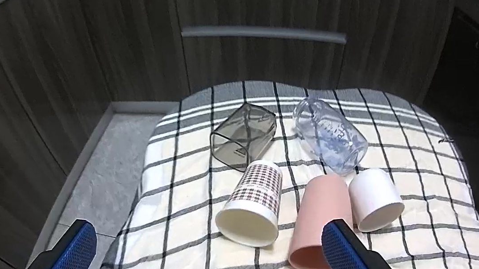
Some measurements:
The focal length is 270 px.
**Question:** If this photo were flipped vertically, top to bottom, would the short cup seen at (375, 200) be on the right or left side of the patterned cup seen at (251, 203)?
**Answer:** right

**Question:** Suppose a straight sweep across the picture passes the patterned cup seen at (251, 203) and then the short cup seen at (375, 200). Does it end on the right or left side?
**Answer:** right

